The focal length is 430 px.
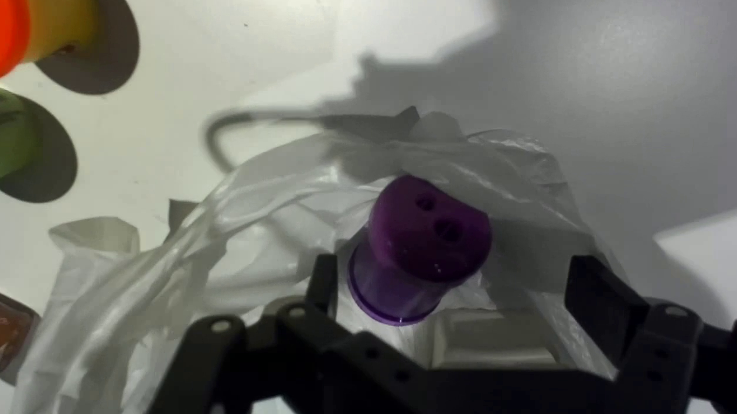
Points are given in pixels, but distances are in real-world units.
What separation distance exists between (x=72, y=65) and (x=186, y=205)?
0.076m

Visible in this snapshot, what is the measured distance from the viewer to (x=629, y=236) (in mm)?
215

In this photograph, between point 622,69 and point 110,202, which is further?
point 110,202

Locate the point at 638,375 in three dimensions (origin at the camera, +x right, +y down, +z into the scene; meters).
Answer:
(0.053, 0.033, 0.084)

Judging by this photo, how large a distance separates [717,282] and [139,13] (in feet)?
1.009

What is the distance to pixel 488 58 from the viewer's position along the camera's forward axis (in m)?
0.184

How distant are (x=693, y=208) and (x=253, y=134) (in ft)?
0.703

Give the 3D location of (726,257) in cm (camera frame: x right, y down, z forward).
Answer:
(18.3, 2.6, 21.8)

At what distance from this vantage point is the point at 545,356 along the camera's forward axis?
198 millimetres

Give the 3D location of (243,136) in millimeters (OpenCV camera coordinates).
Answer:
(-58, -33, 200)

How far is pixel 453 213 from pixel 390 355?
7.9 centimetres

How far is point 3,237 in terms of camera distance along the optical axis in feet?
0.736

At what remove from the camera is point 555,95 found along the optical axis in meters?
0.189

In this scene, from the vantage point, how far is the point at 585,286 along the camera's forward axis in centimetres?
14.5

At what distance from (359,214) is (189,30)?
107mm

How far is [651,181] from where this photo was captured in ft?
0.668

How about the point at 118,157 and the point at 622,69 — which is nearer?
the point at 622,69

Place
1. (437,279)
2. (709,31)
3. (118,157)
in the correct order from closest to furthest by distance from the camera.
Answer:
(437,279) < (709,31) < (118,157)

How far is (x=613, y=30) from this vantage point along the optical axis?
0.586ft

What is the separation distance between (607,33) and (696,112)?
0.056 m

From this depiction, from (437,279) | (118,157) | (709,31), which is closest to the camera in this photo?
(437,279)

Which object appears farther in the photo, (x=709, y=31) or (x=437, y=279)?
(x=709, y=31)

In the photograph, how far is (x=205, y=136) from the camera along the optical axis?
20.1 centimetres
